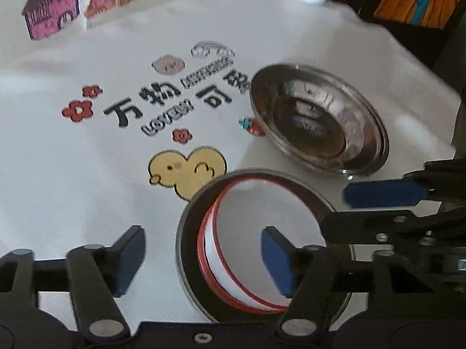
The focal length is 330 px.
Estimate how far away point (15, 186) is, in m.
0.25
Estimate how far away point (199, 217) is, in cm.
20.1
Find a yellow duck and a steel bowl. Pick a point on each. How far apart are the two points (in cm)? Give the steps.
Yellow duck: at (188, 174), depth ≈ 29.2 cm
Steel bowl: at (313, 115), depth ≈ 36.4 cm
Offset across the image ≈ 15.4 cm
Depth offset = 36.4 - 29.2 = 7.2 cm
Total distance = sqrt(offset across the image^2 + depth offset^2) = sqrt(15.4^2 + 7.2^2) = 17.0 cm
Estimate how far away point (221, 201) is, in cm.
19.2
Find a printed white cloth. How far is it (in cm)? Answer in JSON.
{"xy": [91, 138], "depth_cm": 29.6}
